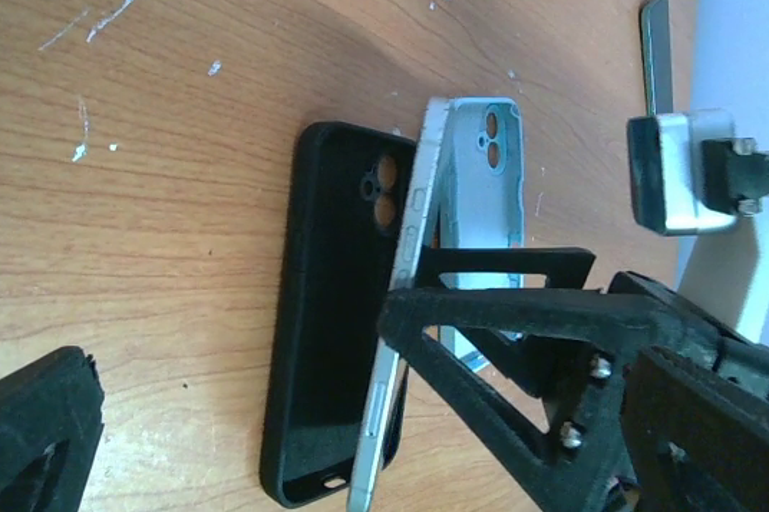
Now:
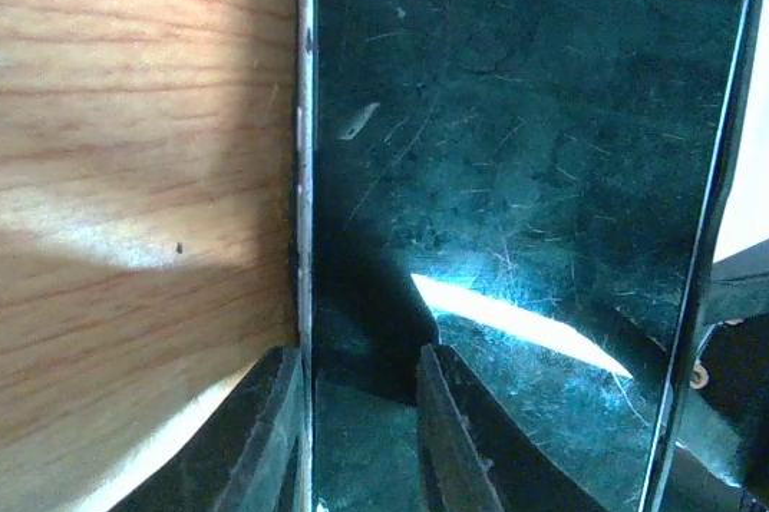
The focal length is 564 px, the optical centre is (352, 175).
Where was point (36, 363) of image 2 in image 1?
[149, 286]
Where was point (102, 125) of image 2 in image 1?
[189, 193]
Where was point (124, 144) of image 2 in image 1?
[195, 202]
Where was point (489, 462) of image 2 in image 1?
on the gripper
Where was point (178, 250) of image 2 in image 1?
[209, 253]
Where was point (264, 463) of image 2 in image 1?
on the gripper
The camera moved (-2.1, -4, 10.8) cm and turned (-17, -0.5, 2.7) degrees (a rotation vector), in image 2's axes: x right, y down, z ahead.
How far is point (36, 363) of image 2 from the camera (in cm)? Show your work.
Match in image 1: (149, 286)
Lens distortion: small
Without the rotation = (149, 286) rotated by (17, 0.5, -2.7) degrees = (159, 126)
Disparity in y = 126 − 363 = -237 px
Pixels from centre = 126 − 175 = -49 px
Depth = (focal length × move down − pixels from centre × move ahead) / disparity = (564 × (-4) − (-49) × 10.8) / (-237) = (-2256 − (-529.2)) / (-237) = -1726.8 / (-237) = 7.3 cm
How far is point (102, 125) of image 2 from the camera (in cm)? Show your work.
Match in image 1: (189, 193)
Lens distortion: small
Without the rotation = (189, 193) rotated by (17, 0.5, -2.7) degrees = (186, 30)
Disparity in y = 30 − 125 = -95 px
Pixels from centre = 30 − 175 = -145 px
Depth = (focal length × move down − pixels from centre × move ahead) / disparity = (564 × (-4) − (-145) × 10.8) / (-95) = (-2256 − (-1566)) / (-95) = -690 / (-95) = 7.3 cm
